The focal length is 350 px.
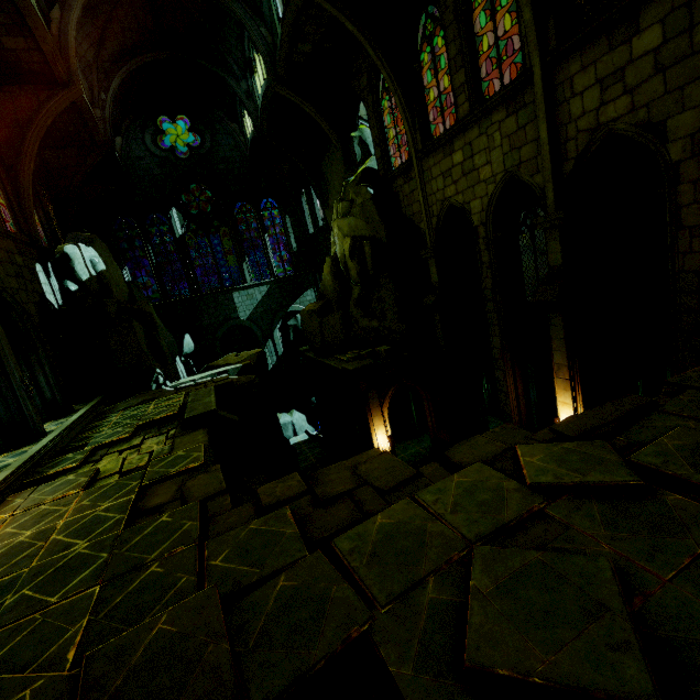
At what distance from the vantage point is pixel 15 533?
590cm

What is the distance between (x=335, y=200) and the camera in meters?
18.8

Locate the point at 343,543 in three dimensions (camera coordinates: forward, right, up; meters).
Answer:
(4.01, -0.07, -2.19)

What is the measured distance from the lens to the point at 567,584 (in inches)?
113

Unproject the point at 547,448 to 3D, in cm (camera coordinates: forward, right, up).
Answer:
(493, 276, -137)

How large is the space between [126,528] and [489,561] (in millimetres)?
5305

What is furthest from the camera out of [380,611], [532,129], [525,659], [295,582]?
[532,129]

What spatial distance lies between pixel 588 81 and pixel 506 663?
455 inches

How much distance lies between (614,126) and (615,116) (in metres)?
0.21

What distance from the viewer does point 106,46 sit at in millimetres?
19404

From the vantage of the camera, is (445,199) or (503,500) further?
(445,199)

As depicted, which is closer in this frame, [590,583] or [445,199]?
[590,583]

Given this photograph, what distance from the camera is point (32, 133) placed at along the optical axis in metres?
14.5

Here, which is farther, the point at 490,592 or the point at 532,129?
the point at 532,129

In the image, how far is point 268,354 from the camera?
30715mm

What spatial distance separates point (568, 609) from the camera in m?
2.68

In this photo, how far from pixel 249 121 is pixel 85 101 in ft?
35.4

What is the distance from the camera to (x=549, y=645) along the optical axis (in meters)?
2.47

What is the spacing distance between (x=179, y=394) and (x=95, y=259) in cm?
837

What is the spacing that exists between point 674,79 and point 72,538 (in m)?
13.8

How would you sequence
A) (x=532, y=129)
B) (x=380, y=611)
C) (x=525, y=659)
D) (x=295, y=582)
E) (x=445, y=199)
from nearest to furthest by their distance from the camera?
(x=525, y=659)
(x=380, y=611)
(x=295, y=582)
(x=532, y=129)
(x=445, y=199)

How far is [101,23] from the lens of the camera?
18.7 metres

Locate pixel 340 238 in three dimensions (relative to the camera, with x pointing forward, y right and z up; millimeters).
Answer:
(17726, -482, 5652)
